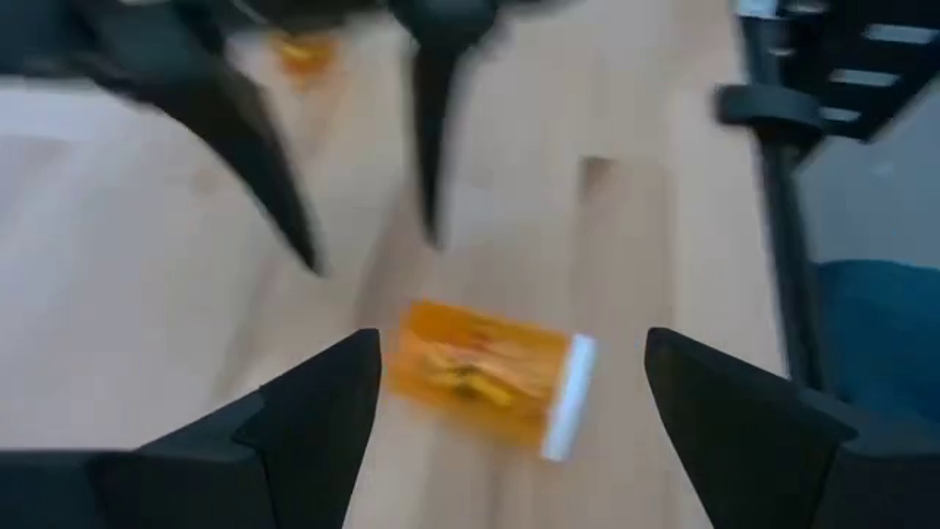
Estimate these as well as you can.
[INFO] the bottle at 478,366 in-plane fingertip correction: 9 millimetres left, then 48 millimetres down
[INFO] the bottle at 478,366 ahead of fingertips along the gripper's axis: 72 millimetres
